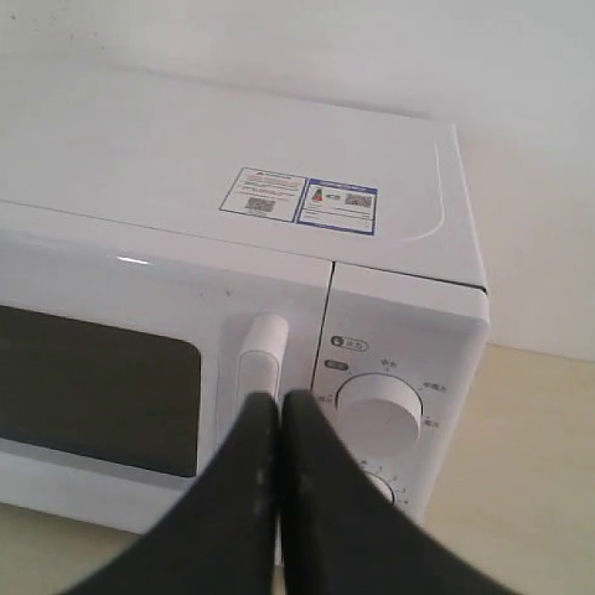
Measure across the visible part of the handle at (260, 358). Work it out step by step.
Physical size ≈ 2.1 cm
Endpoints: (239, 355), (282, 362)
Size in the image = √((282 − 239)² + (362 − 355)²) = 44 px
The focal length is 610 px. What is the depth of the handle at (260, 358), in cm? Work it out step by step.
Distance = focal length × physical size ÷ size in the image = 610 × 2.1 ÷ 44 = 29.1 cm
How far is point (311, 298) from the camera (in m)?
0.303
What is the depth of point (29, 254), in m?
0.324
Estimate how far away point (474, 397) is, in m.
0.617
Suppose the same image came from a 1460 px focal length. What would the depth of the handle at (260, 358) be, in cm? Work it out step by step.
Distance = focal length × physical size ÷ size in the image = 1460 × 2.1 ÷ 44 = 69.7 cm
